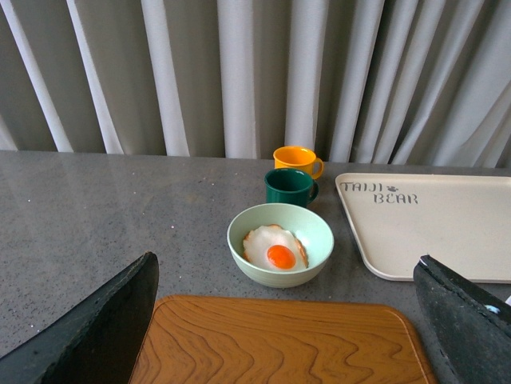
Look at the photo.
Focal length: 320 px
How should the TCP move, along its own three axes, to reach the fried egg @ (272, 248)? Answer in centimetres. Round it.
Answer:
Go 1 cm right, 19 cm down and 25 cm forward.
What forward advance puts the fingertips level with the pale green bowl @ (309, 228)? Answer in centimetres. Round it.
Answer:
28 cm more.
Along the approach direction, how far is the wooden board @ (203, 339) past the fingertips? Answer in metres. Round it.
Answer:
Roughly 0.13 m.
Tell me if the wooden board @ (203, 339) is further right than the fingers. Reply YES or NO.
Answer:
NO
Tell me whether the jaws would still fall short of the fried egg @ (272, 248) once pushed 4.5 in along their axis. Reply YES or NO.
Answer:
YES
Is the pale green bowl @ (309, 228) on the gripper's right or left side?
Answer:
The pale green bowl @ (309, 228)? right.
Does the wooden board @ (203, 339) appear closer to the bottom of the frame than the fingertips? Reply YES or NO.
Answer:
YES.
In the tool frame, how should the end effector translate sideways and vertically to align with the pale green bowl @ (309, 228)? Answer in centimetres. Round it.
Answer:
Go 7 cm right and 19 cm down.
